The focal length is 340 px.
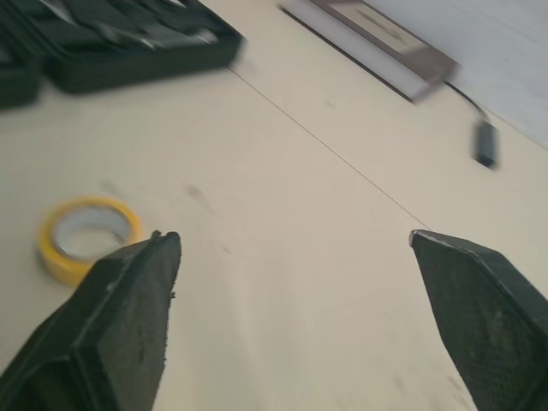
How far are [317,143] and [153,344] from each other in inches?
10.62

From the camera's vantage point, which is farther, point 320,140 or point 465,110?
point 465,110

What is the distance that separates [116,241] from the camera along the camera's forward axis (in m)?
0.18

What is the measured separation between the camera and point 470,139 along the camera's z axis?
0.45 metres

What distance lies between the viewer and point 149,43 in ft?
0.94

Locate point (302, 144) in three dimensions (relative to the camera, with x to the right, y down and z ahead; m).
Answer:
(0.025, -0.056, 0.311)

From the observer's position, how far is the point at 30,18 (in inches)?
9.91

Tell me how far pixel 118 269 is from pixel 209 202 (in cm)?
15.9

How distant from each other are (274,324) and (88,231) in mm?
112

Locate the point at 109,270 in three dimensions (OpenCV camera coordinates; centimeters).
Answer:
(-3.4, 1.3, 6.7)

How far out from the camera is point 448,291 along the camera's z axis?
8.0 centimetres

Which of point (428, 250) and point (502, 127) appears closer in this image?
point (428, 250)

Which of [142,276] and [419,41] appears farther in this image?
[419,41]

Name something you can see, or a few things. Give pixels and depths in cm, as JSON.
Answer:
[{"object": "tape roll", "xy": [86, 240], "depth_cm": 17.5}]

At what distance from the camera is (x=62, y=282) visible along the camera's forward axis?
0.16 metres

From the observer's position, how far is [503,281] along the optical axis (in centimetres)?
6.3

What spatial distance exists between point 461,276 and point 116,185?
7.82 inches

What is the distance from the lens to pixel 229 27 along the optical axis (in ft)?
1.16
